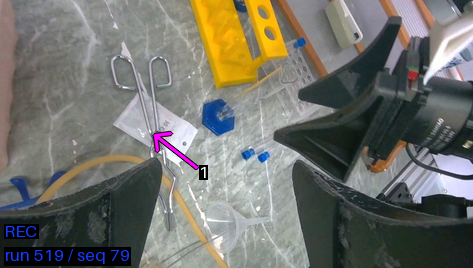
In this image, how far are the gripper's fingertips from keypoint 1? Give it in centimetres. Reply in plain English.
Keypoint 1 lies roughly 19.6 centimetres from the fingertips.
